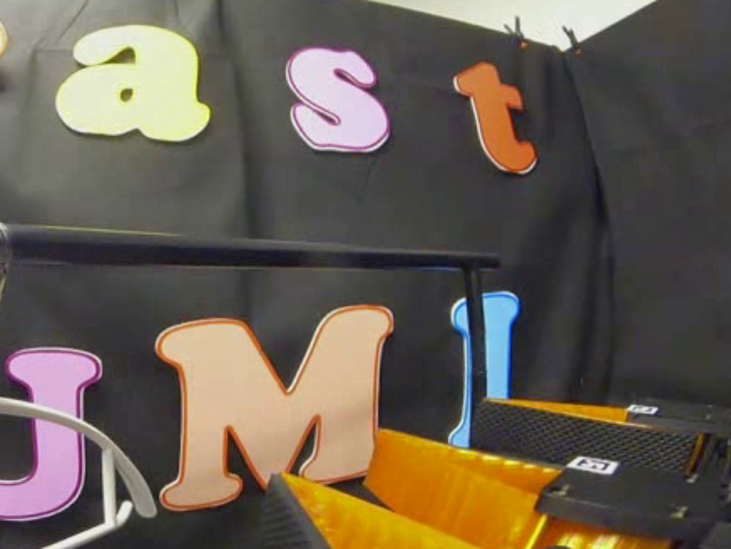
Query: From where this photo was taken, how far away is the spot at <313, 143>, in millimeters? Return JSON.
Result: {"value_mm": 715}
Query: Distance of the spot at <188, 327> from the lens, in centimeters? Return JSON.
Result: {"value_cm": 55.3}
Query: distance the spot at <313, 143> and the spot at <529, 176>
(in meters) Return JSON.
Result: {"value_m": 0.448}
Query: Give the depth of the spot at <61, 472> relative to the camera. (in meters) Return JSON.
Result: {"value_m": 0.496}
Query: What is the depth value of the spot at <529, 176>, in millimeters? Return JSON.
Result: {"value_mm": 951}
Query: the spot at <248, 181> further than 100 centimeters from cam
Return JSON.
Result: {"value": false}
